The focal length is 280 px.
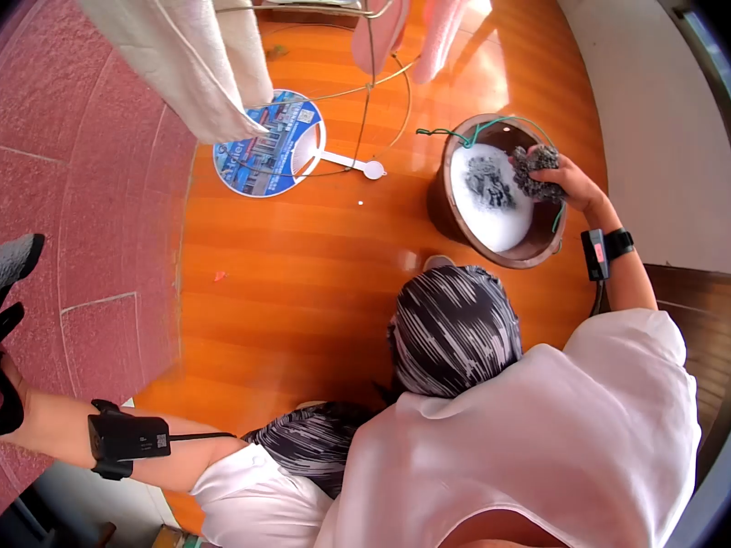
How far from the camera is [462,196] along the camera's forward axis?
1.617ft

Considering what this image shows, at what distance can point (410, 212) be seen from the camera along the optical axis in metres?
0.62

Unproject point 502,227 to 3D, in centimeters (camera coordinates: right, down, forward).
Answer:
(27.0, -9.1, 50.3)

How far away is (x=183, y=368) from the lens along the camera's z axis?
557 mm

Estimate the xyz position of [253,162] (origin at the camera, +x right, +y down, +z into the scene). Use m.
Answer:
(-0.244, -0.246, 0.549)

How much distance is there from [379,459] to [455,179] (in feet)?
1.53

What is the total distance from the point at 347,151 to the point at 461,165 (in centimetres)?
24.6

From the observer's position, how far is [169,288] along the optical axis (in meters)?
0.52

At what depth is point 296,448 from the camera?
27.5 centimetres

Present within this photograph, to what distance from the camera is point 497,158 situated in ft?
1.63

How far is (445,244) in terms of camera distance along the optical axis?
2.119ft

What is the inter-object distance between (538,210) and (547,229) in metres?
0.05

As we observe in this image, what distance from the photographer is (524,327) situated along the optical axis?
2.075ft

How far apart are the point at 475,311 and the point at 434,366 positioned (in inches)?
2.28

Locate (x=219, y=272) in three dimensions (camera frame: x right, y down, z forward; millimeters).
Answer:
(-323, -3, 567)

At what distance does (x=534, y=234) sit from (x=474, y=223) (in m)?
0.13

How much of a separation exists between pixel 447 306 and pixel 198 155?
72.4 centimetres

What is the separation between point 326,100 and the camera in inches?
22.01
